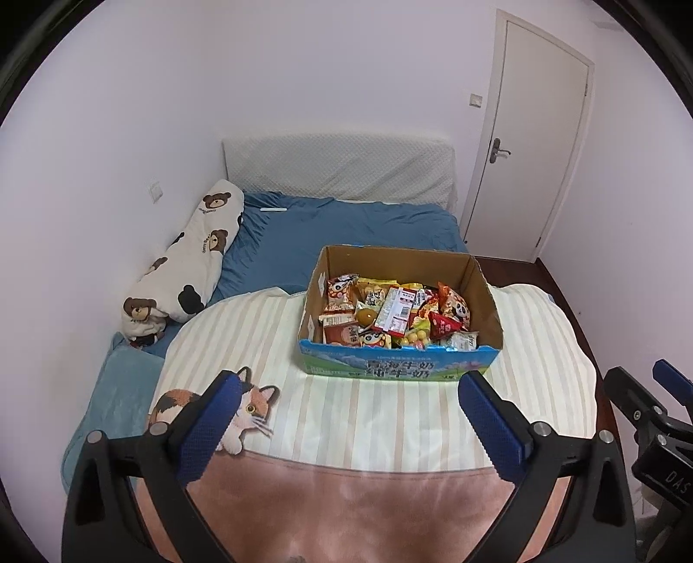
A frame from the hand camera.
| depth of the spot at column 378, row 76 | 115.2 cm |
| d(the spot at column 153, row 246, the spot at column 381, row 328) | 110.5 cm |
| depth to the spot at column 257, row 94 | 121.1 cm |
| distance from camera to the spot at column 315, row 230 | 139.8 cm |
